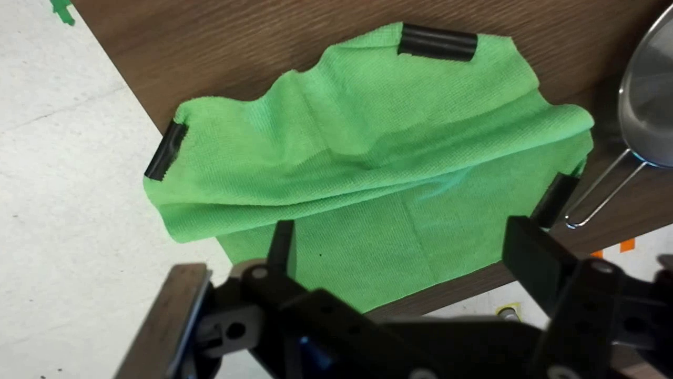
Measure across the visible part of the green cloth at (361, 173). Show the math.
Real span: about 28.1 cm
Endpoints: (184, 241), (547, 103)
Apparent span = sqrt((547 - 184)^2 + (241 - 103)^2) = 388 px
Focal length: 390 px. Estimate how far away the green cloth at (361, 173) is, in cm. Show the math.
Depth = focal length * real span / apparent span = 390 * 28.1 / 388 = 28.2 cm
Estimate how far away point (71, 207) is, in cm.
106.9
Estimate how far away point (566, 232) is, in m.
0.325
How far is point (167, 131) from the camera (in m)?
0.268
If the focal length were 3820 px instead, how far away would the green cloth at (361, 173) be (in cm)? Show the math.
Depth = focal length * real span / apparent span = 3820 * 28.1 / 388 = 276.7 cm
